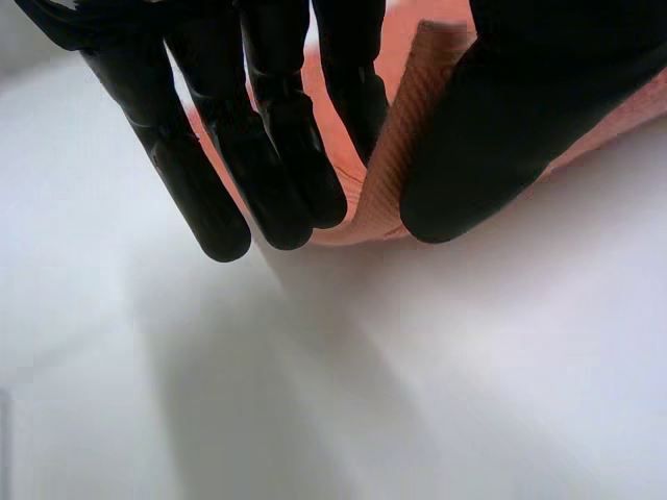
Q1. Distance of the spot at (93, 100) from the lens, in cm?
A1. It's roughly 45.0 centimetres from the lens.

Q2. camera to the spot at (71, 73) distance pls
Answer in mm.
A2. Roughly 522 millimetres.

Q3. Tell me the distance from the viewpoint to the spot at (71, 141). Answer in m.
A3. It's 0.398 metres away.

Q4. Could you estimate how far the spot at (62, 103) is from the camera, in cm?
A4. 45.8 centimetres from the camera.

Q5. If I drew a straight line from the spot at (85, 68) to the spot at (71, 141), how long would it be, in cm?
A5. Around 18.7 centimetres.

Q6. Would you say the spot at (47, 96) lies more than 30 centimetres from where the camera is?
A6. Yep

